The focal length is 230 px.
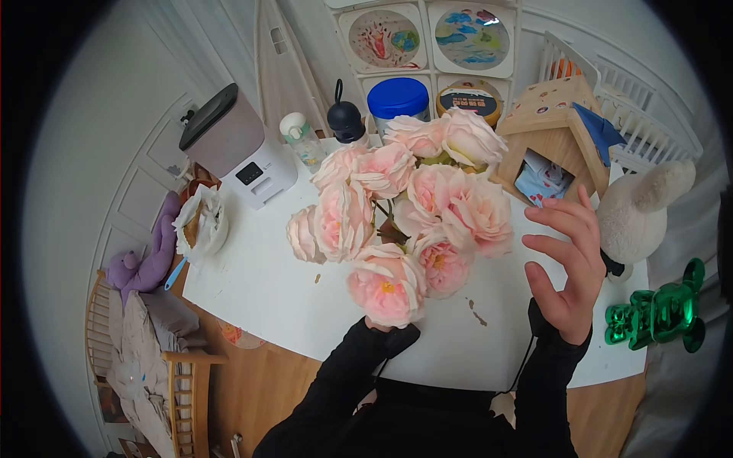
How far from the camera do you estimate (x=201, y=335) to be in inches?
55.99

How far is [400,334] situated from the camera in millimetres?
343

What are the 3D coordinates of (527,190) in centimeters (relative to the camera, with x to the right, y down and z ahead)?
(29.5, -10.8, 39.4)

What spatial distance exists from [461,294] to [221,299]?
633mm

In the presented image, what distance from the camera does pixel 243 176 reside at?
50.4 centimetres

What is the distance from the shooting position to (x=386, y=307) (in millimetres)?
218

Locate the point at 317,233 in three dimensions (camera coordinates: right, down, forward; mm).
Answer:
(-65, -11, 231)

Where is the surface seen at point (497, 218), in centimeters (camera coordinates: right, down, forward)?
(10.1, -2.3, 18.6)

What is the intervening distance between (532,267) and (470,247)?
53mm

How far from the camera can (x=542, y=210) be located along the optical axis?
0.465 feet

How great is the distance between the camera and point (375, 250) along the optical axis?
7.74 inches

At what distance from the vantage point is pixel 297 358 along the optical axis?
1.233 m

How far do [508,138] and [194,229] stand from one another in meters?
0.777

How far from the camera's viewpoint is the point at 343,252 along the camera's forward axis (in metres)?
0.199

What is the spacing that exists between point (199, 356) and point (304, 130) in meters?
1.733

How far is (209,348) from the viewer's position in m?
1.347
